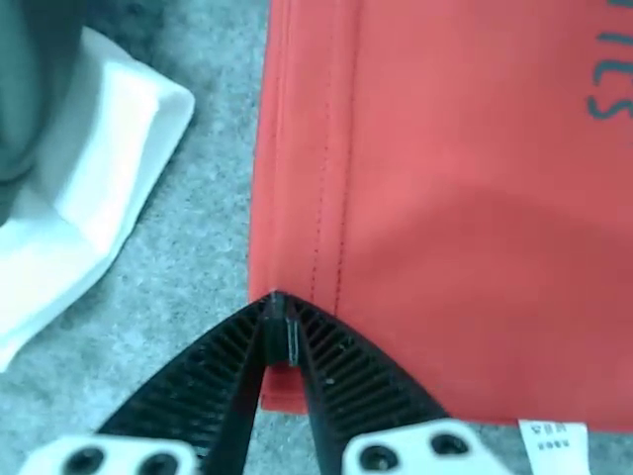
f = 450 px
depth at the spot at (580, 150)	0.11 m.
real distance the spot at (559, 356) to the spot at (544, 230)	0.03 m.
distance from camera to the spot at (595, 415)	0.12 m.
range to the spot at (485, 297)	0.12 m.
